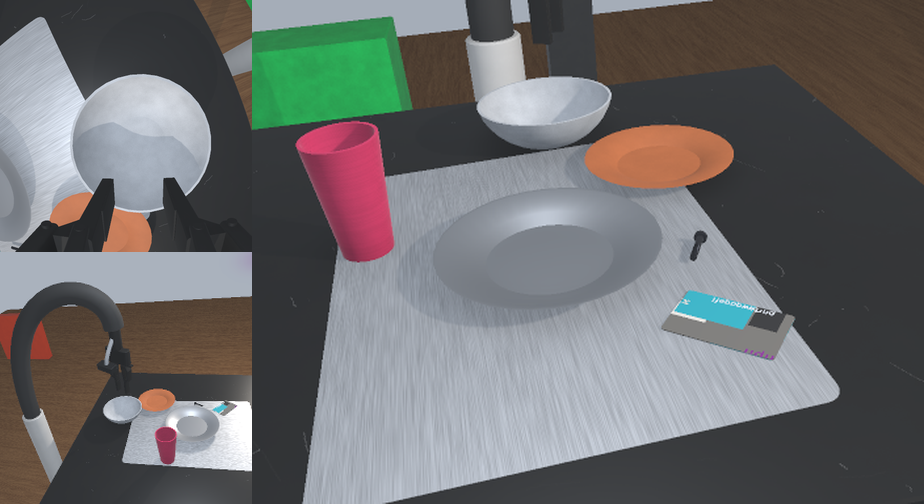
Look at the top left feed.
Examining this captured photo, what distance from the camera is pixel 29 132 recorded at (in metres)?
0.256

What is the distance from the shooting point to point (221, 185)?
0.827 feet

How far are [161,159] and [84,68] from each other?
156 millimetres

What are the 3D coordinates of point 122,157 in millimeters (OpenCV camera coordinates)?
(-5, 40, 249)

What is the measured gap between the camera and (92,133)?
0.764ft

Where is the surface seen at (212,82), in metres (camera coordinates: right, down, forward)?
(0.116, -0.059, 0.239)

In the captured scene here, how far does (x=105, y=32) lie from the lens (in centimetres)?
23.9

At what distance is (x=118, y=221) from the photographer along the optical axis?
259 millimetres

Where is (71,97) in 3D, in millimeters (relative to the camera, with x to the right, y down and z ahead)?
(-73, -38, 249)

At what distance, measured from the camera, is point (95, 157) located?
9.29 inches

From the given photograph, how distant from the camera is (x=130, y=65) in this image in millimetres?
242

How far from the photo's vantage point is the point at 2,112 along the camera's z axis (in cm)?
25.5

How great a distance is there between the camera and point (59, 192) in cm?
26.3
